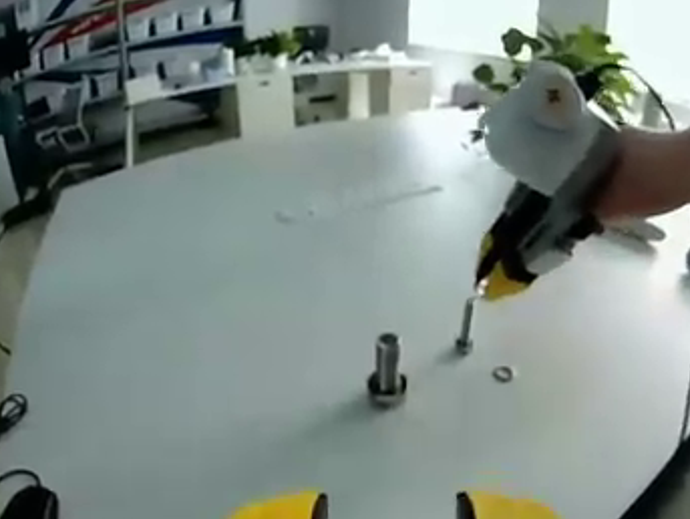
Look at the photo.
does the white table seen at <216, 320> sit further than 60cm away from the lens
Format: JSON
=> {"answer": false}
does the thin threaded stud seen at <465, 322> sit further than 20cm away from the lens
Format: JSON
=> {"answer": true}
does the wide collar seen at <389, 391> sit further than 50cm away from the lens
Format: JSON
=> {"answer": false}
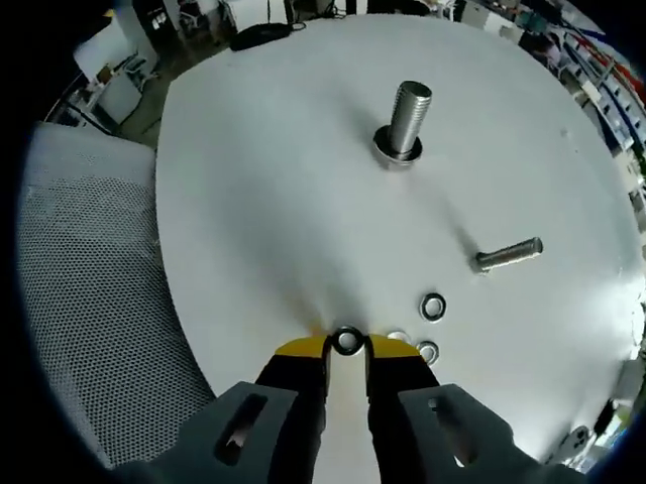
does the washer seen at <347, 342> sit further than 20cm away from the lens
Format: JSON
=> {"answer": false}
does the smaller stud seen at <510, 254> sit further than 15cm away from the lens
Format: JSON
=> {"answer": false}
does the threaded stud seen at <406, 121> sit further than 20cm away from the lens
Format: JSON
=> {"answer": false}
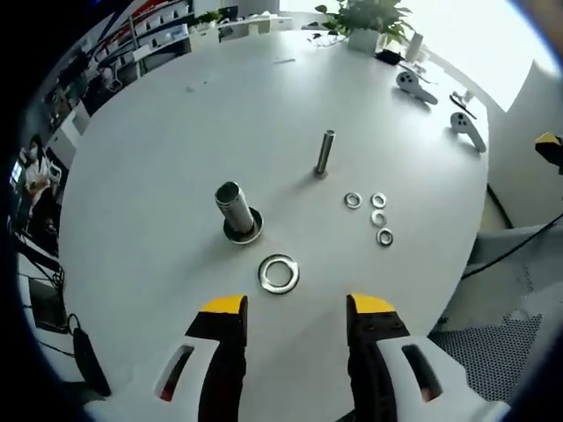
does the thick threaded stud seen at <236, 209> sit further than 9cm away from the lens
Format: JSON
=> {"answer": true}
does the point at <225, 281> sit further than 8cm away from the lens
Format: JSON
=> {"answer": true}
does the point at <288, 83> sit further than 50cm away from the lens
Format: JSON
=> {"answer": false}
